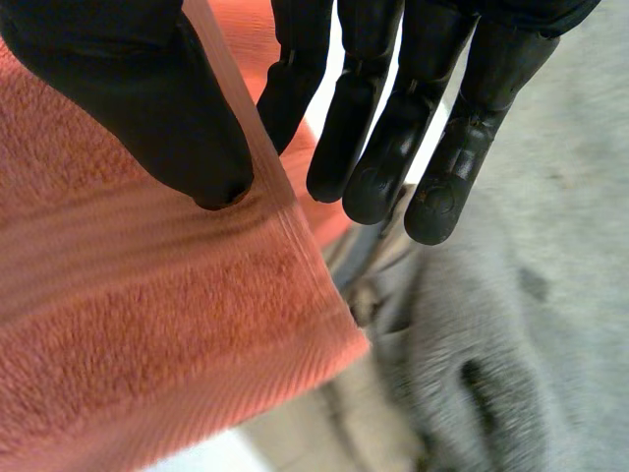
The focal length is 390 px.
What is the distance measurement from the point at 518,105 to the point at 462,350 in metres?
0.507

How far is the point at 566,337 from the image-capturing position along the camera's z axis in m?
0.600

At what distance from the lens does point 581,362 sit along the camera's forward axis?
0.597 m

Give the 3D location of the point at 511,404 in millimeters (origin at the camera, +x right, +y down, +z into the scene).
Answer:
(81, 70, 155)

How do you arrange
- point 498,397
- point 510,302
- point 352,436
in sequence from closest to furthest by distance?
point 498,397 < point 510,302 < point 352,436

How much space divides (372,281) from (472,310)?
7.2 centimetres

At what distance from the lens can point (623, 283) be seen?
1.755ft

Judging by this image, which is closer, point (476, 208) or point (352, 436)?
point (352, 436)

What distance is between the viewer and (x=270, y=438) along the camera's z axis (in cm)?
21.0

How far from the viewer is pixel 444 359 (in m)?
0.164

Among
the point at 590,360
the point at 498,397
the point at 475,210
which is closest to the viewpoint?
the point at 498,397

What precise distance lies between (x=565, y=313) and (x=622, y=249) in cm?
12.6

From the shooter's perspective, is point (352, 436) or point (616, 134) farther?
point (616, 134)

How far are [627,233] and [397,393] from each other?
0.497 metres

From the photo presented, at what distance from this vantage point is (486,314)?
0.565ft

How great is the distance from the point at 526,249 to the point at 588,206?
10.3 cm

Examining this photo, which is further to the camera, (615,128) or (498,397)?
(615,128)

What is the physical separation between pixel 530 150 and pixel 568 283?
208 mm

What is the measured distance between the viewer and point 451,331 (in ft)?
0.549

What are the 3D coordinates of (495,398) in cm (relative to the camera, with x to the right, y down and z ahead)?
(7.6, 6.8, 15.8)

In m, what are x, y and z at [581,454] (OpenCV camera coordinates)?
(0.450, 0.370, 0.640)

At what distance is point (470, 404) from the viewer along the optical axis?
6.41 inches

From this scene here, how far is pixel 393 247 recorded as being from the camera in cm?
27.5
